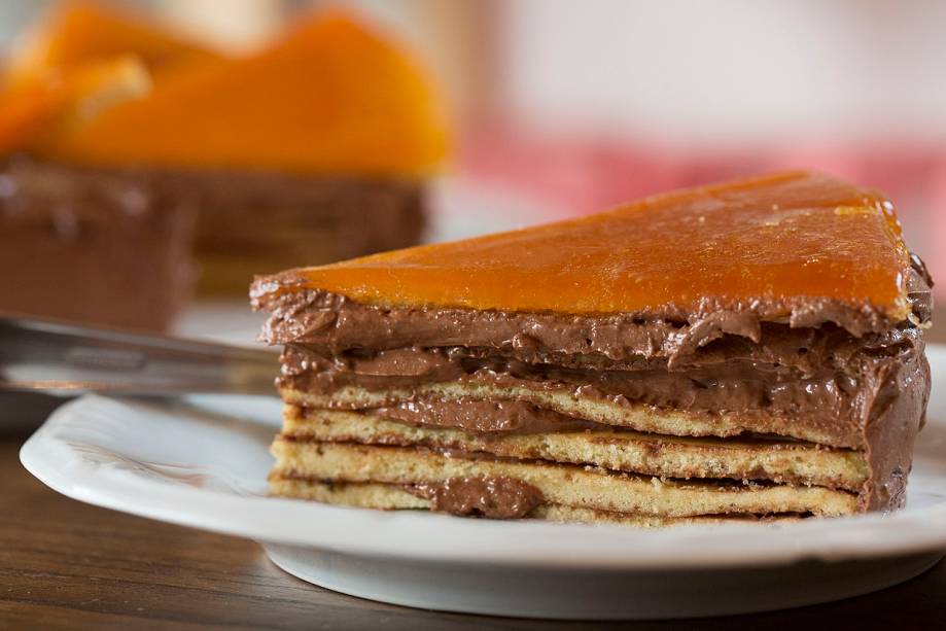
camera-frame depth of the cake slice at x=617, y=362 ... 12 inches
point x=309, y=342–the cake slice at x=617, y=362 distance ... 2 inches
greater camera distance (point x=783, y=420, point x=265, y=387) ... point x=265, y=387
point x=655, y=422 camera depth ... 12 inches
